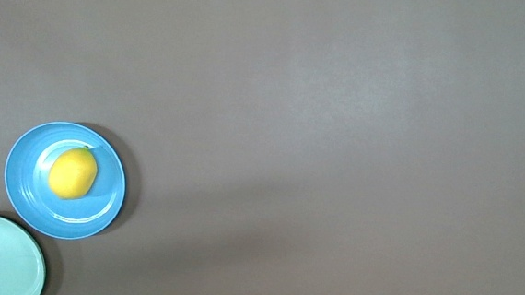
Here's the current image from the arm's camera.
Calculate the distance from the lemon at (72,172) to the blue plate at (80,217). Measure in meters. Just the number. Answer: 0.098
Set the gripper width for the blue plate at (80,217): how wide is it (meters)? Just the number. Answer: 0.196
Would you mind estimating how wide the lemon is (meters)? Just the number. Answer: 0.082
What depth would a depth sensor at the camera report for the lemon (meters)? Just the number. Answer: 0.552
